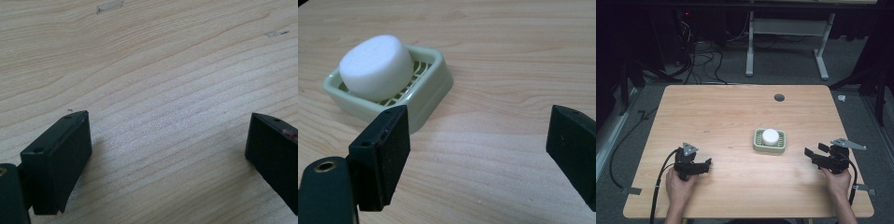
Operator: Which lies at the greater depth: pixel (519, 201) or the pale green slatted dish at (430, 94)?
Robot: pale green slatted dish at (430, 94)
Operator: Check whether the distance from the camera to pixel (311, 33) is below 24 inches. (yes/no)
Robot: yes
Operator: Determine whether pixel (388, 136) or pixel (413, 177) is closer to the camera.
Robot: pixel (388, 136)
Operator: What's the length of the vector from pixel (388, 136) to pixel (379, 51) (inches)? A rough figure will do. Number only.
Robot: 6
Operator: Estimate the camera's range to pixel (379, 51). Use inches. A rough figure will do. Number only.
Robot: 8
